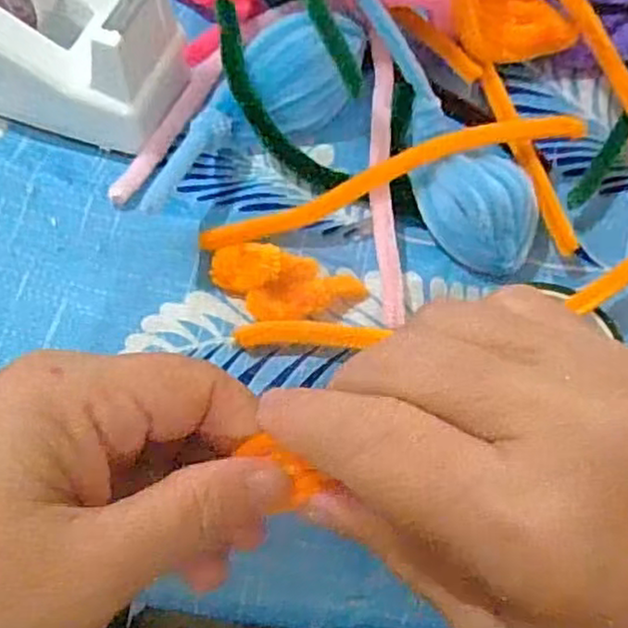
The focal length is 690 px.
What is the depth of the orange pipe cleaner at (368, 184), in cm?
24.7
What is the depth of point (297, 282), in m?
0.226
